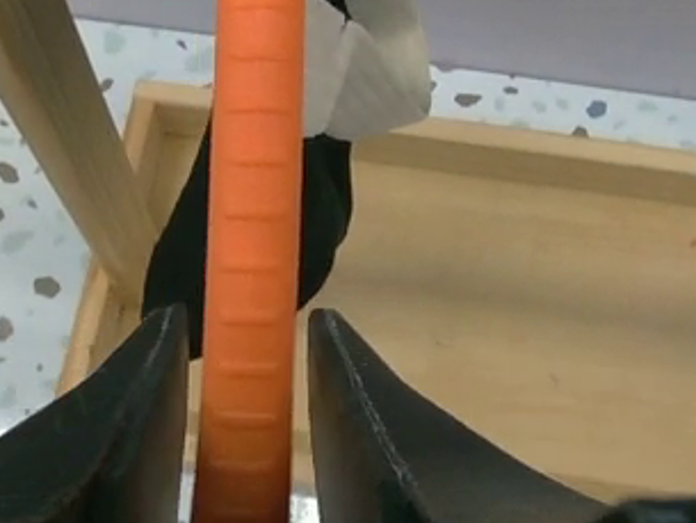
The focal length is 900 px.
Query: What's the range from the camera to point (512, 53)? (Unit: centimetres)
Result: 63.1 cm
Query: Along the viewing direction, how far away is point (555, 441)? (Unit: centimetres)
Result: 56.7 cm
Query: How far into the scene is point (60, 519), counting from the camera? (Unit: centimetres)
Result: 6.3 cm
Query: What distance is point (60, 341) from the camera at? (Unit: centimetres)
Result: 57.7 cm
Query: Give me the depth of point (368, 215). (Unit: centimetres)
Result: 60.8 cm
